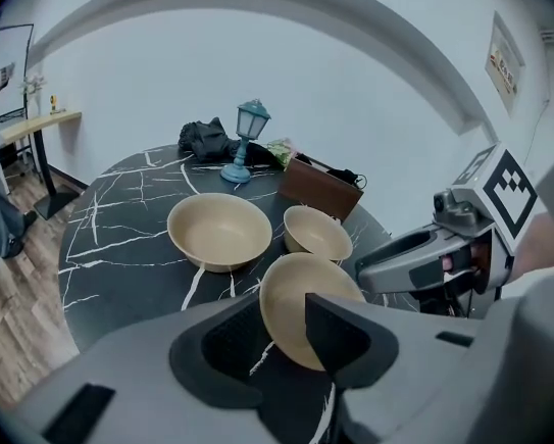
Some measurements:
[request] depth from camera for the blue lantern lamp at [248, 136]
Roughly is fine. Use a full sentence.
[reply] The camera is separated from the blue lantern lamp at [248, 136] by 12 inches.
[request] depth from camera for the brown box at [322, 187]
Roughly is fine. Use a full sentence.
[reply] The camera is separated from the brown box at [322, 187] by 14 inches.
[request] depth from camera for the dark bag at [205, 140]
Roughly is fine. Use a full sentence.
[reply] The camera is separated from the dark bag at [205, 140] by 14 inches.
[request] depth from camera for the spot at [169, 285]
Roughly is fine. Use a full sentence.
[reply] The camera is separated from the spot at [169, 285] by 5 inches.
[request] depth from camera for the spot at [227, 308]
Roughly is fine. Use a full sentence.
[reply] The camera is separated from the spot at [227, 308] by 3 inches.
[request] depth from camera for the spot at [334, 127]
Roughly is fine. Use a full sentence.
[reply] The camera is separated from the spot at [334, 127] by 23 inches.
